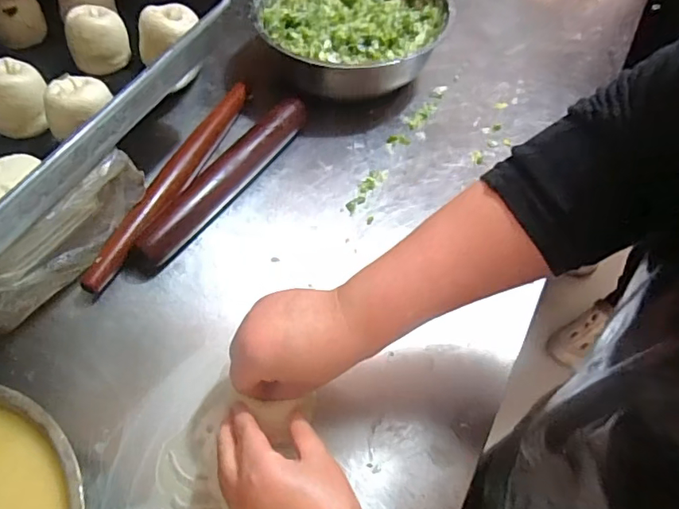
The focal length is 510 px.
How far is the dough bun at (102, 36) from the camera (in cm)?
50.8
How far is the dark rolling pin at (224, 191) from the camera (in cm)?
54.8
